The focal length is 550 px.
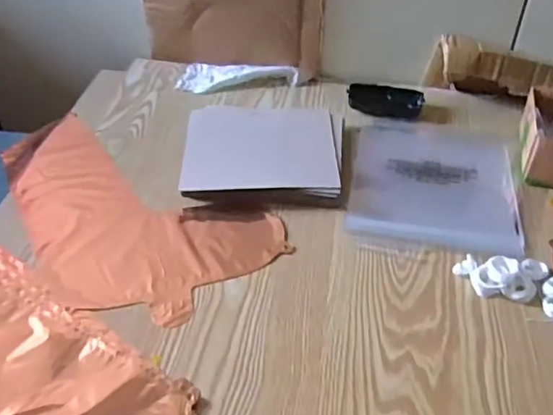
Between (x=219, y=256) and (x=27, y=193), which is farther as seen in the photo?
(x=27, y=193)

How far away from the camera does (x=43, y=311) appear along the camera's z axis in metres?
0.56

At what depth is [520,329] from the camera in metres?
0.54

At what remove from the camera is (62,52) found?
1101 millimetres

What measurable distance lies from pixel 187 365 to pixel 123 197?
257 mm

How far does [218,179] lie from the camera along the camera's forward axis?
2.265ft

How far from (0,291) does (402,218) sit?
1.466 feet

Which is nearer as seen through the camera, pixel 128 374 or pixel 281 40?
pixel 128 374

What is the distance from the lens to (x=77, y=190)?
0.70 m

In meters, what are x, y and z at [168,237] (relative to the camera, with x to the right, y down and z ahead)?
(-0.123, 0.034, 0.633)

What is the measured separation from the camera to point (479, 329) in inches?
21.13

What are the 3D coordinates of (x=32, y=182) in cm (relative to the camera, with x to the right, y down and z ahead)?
(-30.8, -3.2, 70.7)

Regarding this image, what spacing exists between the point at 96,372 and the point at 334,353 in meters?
0.22

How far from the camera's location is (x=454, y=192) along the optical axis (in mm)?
679

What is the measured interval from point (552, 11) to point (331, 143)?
28.00 inches

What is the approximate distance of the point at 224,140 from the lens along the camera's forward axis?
2.390ft

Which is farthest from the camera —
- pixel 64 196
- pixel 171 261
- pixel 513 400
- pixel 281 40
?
pixel 281 40

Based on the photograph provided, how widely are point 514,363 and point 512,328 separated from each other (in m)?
0.04

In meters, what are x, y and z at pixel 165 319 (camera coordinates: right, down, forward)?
(-0.110, 0.110, 0.553)

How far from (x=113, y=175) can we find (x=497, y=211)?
48.3 cm

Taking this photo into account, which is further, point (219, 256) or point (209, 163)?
point (209, 163)

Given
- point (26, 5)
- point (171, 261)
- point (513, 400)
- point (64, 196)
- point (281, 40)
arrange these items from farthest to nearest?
point (26, 5) > point (281, 40) > point (64, 196) > point (171, 261) > point (513, 400)

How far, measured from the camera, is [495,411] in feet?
1.57
